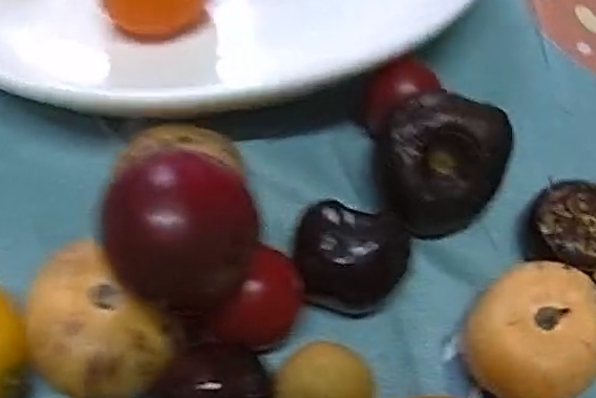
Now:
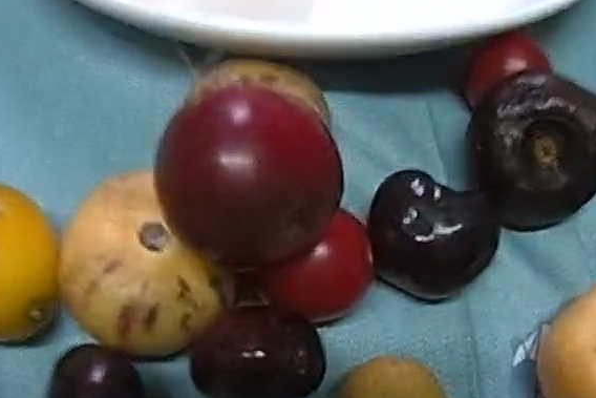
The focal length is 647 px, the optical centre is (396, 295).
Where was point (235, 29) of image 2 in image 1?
[148, 97]
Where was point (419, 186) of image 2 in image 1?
[333, 214]
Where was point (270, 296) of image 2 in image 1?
[215, 333]
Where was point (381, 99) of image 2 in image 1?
[289, 139]
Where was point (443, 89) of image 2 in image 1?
[345, 121]
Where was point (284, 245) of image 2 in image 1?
[220, 286]
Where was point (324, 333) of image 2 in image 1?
[268, 359]
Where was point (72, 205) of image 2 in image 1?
[28, 279]
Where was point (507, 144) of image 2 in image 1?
[407, 163]
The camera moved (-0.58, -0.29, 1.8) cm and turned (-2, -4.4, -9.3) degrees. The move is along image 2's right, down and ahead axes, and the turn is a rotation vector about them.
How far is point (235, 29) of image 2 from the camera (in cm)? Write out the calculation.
Same point in image 1: (148, 97)
Lens distortion: too large to triangulate
Estimated depth ≈ 16.0 cm
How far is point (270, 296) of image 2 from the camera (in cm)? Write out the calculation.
Same point in image 1: (215, 333)
Lens distortion: too large to triangulate
Estimated depth ≈ 15.5 cm
